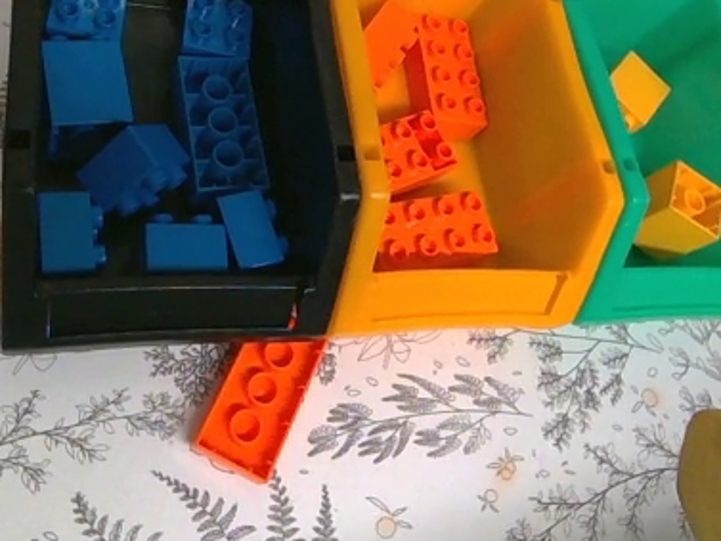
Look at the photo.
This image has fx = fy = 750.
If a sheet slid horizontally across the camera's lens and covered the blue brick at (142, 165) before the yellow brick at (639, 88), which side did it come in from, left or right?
left
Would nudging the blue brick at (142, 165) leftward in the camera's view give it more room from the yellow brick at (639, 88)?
yes
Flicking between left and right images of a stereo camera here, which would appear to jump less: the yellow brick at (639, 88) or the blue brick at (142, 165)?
the yellow brick
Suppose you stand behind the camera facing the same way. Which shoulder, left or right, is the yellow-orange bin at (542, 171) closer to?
right
